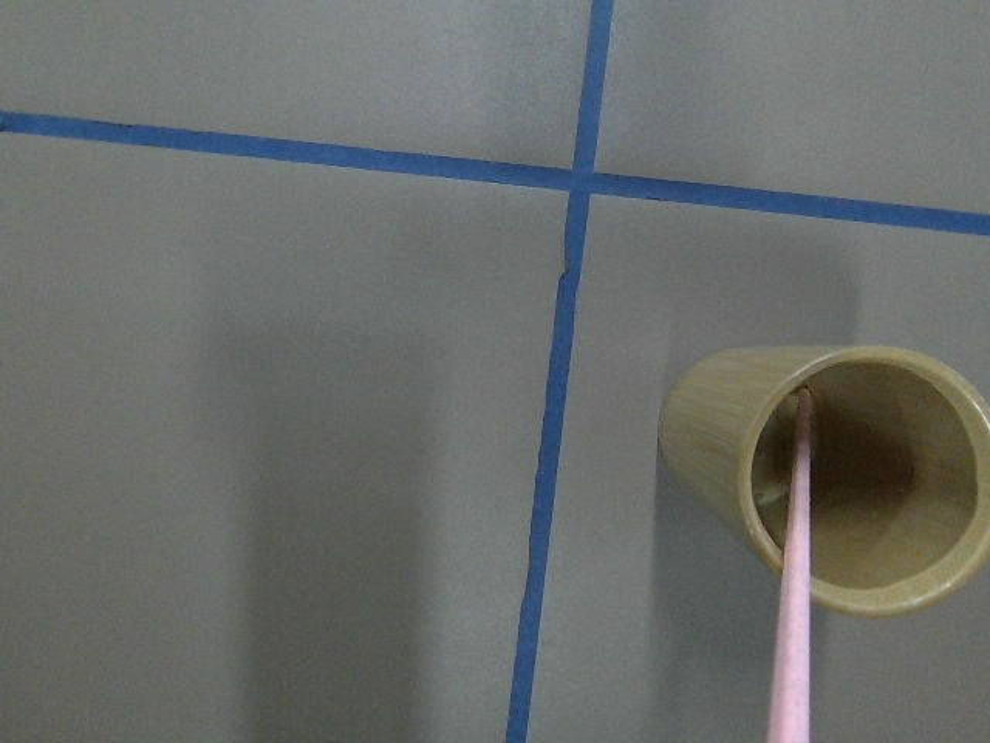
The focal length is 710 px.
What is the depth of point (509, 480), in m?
0.347
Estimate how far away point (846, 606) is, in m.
0.216
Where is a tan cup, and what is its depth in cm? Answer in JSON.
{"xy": [902, 429], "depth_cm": 26.0}
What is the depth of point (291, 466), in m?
0.350
